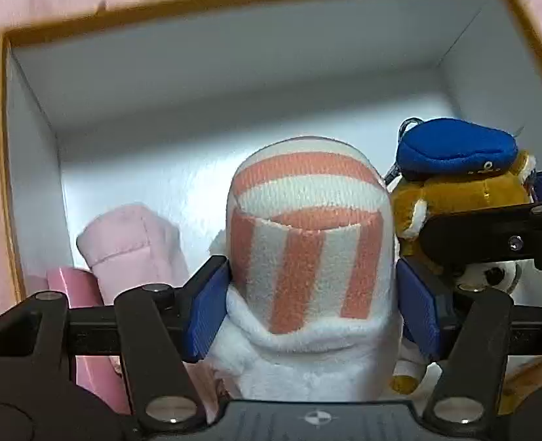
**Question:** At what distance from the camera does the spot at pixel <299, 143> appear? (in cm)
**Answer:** 14.5 centimetres or so.

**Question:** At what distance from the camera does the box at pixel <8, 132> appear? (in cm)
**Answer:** 19.6 centimetres or so.

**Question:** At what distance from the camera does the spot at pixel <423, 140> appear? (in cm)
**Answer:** 18.1 centimetres or so.

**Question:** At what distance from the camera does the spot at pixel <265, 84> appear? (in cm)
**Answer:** 32.3 centimetres or so.

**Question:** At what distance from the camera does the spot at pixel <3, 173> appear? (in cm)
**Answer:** 18.1 centimetres or so.

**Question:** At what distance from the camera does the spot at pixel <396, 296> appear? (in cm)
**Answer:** 13.9 centimetres or so.

